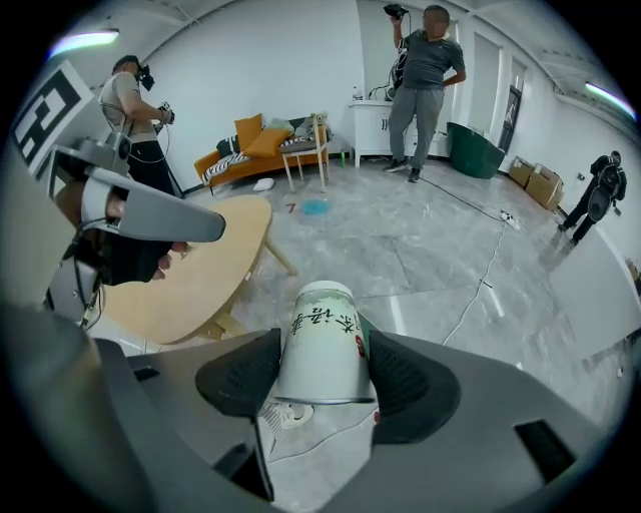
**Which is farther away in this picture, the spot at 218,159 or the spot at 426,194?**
Depth comparison of the spot at 218,159 and the spot at 426,194: the farther is the spot at 218,159.

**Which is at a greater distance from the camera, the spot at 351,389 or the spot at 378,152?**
In terms of distance to the camera, between the spot at 351,389 and the spot at 378,152 the larger belongs to the spot at 378,152.

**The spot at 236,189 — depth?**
The depth of the spot at 236,189 is 172 centimetres.

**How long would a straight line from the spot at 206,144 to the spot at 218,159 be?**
The distance from the spot at 206,144 to the spot at 218,159 is 44 centimetres.

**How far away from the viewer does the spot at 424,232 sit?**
The z-distance from the camera to the spot at 424,232 is 88 centimetres.

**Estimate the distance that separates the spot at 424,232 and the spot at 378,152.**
A straight line from the spot at 424,232 to the spot at 378,152 would be 135 centimetres long.

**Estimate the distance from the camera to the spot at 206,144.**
Looking through the camera, the spot at 206,144 is about 166 centimetres away.

